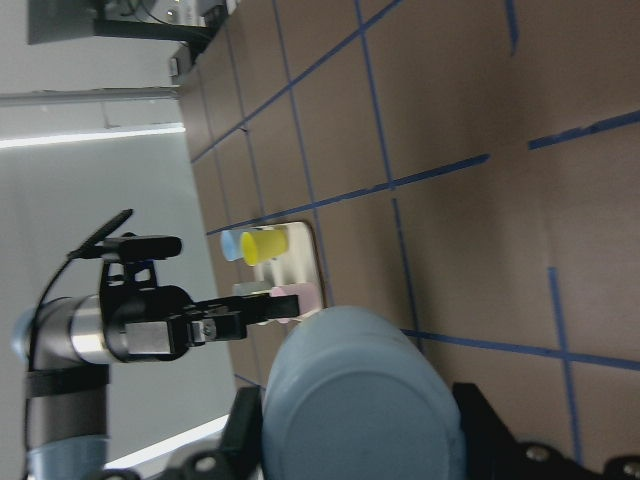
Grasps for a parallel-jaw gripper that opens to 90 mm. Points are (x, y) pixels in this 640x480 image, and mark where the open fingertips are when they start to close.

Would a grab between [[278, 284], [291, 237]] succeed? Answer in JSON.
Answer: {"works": false, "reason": "misses"}

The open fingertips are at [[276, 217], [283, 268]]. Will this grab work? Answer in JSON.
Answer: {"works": false, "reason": "slips"}

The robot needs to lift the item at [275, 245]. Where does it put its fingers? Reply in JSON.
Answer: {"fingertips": [[263, 220], [270, 269]]}

